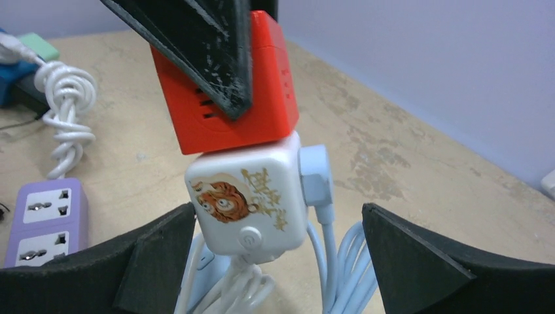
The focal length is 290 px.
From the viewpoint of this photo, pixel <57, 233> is 24.6 cm away.
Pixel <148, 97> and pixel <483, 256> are 47.9 cm apart.
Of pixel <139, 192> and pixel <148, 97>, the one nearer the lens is pixel <139, 192>.
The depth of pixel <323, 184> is 15.6 cm.
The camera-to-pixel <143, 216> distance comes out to 30.9 cm.
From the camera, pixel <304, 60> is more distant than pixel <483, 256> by 62.1 cm.
